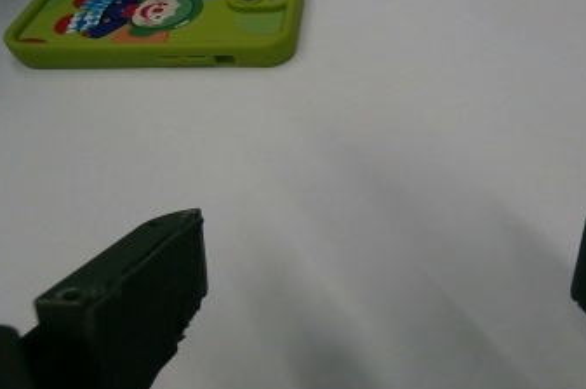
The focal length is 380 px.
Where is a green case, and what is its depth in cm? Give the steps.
Position in the image: (89, 25)
Edges: (11, 26), (298, 26)
Size in the image = 298 − 11 = 287 px
True size ≈ 15.1 cm
Depth = focal length × true size ÷ size in the image = 380 × 15.1 ÷ 287 = 20.0 cm
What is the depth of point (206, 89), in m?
0.189
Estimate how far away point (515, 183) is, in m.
0.153
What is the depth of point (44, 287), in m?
0.134
